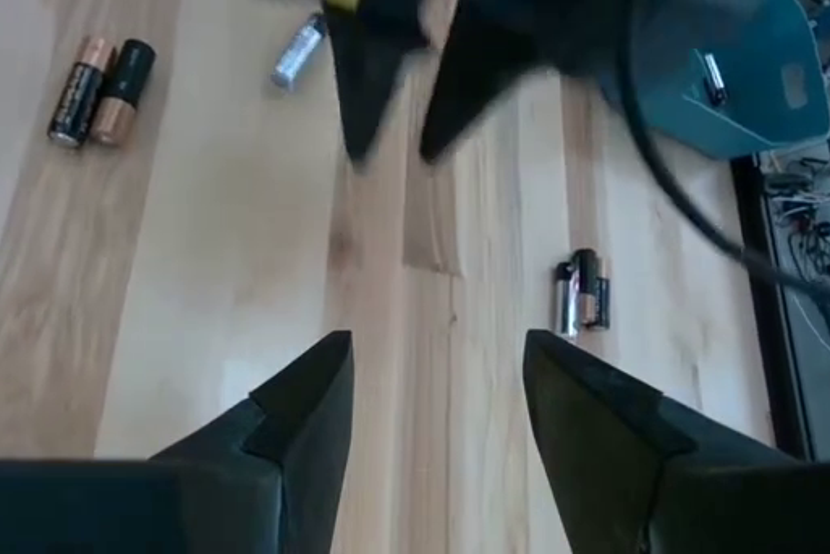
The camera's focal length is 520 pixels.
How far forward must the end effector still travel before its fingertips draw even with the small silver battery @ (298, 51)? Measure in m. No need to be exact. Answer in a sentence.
It's 0.20 meters.
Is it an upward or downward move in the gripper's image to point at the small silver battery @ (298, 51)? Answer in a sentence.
Move up in the image.
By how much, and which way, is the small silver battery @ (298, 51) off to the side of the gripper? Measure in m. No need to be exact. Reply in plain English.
0.06 meters left to line up with the small silver battery @ (298, 51).
